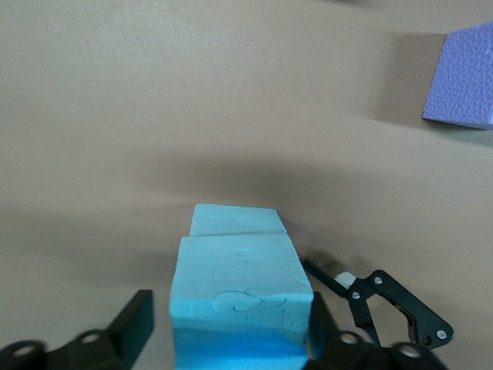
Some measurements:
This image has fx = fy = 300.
8 centimeters forward along the gripper axis — would that still leave it short of the blue block seen at column 461, row 92? (Y/N)

N

How far laterally do the gripper fingers have to travel to be aligned with the blue block seen at column 461, row 92, in centimetres? Just the number. Positive means left.

-14.6

